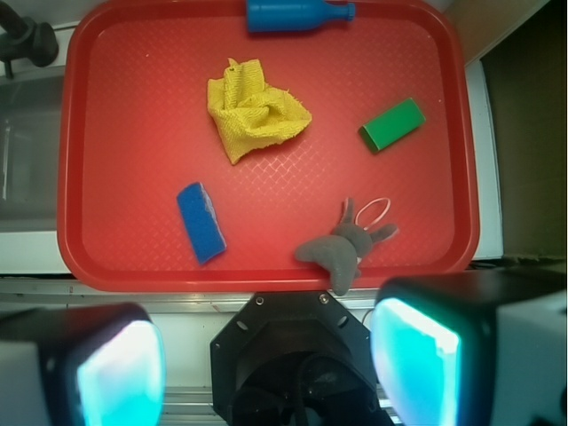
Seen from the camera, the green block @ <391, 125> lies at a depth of 29 centimeters.
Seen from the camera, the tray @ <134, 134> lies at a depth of 30 centimeters.
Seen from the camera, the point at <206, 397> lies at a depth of 29 centimeters.
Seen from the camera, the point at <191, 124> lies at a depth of 30 centimeters.
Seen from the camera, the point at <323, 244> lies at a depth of 25 centimeters.
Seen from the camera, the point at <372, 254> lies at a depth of 29 centimeters.
